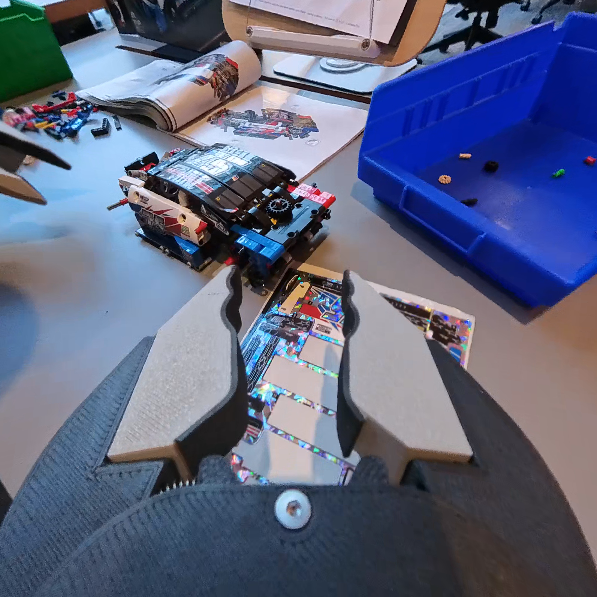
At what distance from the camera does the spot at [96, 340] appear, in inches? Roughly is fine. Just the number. 10
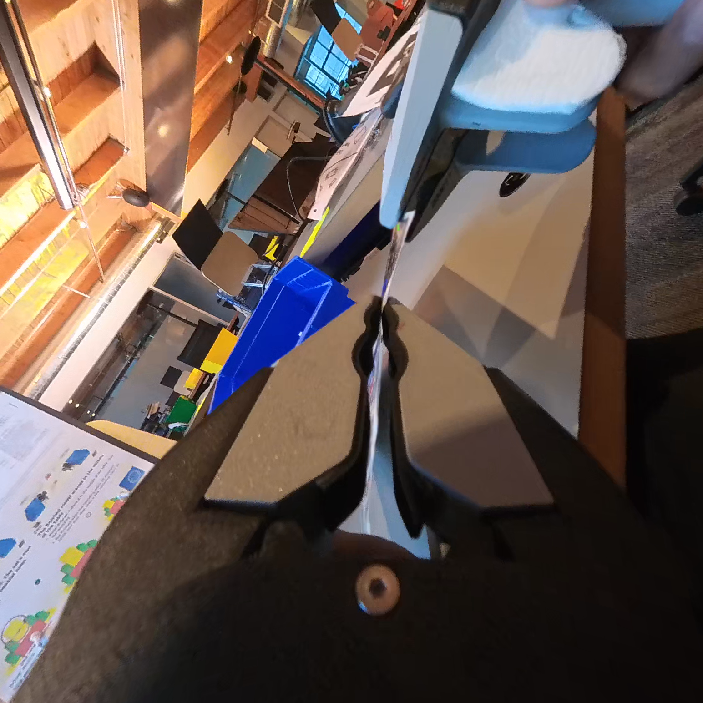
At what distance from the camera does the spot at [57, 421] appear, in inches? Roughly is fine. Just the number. 26
